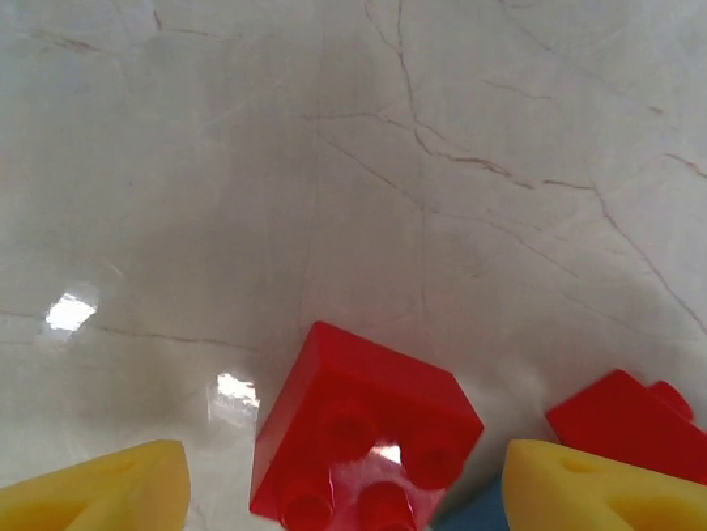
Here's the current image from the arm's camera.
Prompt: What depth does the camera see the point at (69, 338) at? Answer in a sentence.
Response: Looking through the camera, the point at (69, 338) is about 3.7 inches away.

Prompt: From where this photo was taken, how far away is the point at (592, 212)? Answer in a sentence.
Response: The camera sees the point at (592, 212) at a depth of 3.9 inches.

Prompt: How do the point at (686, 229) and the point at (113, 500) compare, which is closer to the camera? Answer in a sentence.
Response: Between the point at (686, 229) and the point at (113, 500), the lens is nearest to the point at (113, 500).

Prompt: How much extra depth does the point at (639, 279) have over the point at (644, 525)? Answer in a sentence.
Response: The depth gap between the point at (644, 525) and the farther point at (639, 279) is 1.3 inches.

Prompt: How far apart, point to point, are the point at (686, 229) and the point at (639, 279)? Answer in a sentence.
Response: The point at (686, 229) and the point at (639, 279) sit about 0.5 inches from each other.

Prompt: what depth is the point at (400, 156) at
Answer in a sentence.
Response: The point at (400, 156) appears at a camera distance of 3.6 inches.

